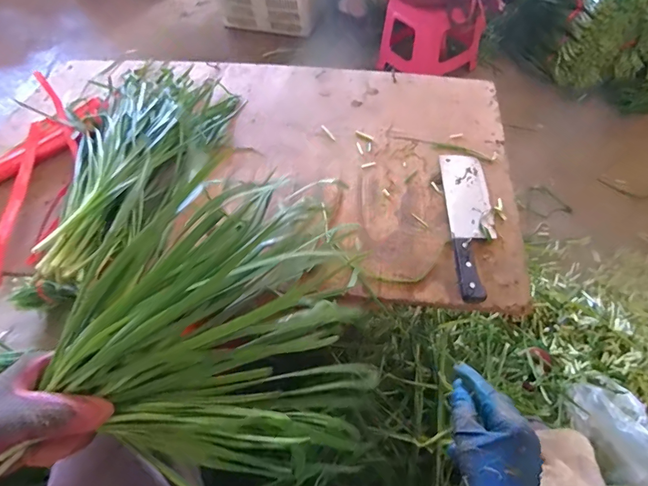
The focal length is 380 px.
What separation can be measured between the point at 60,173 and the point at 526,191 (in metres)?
1.130

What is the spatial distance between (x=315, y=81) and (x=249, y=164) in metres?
0.249

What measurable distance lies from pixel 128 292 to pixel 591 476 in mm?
518

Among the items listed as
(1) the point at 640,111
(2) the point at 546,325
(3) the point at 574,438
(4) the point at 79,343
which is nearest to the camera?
(4) the point at 79,343

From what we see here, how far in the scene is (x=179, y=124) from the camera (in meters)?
0.669

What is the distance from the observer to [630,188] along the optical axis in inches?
43.04

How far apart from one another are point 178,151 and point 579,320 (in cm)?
93.9

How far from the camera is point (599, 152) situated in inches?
46.71

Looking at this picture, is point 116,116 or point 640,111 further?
point 640,111

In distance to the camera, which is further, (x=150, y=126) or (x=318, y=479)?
(x=150, y=126)

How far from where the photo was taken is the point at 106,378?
1.017ft

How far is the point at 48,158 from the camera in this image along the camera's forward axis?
0.686 metres

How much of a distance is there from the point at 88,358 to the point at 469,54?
1546 mm

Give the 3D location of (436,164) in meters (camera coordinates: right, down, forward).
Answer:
(0.191, -0.132, 0.622)

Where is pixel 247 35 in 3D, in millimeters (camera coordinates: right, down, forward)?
(-326, -904, 1714)

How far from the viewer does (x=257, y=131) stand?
689 mm

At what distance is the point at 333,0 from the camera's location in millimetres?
1818

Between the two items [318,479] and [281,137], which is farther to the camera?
[281,137]

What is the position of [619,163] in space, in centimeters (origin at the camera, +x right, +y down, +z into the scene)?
(97.9, -26.2, 115.8)

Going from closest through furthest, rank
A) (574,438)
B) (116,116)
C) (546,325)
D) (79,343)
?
(79,343) < (574,438) < (116,116) < (546,325)

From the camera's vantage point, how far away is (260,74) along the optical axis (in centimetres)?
79.8

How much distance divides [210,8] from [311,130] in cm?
153.5

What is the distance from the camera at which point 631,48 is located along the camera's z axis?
128.8cm
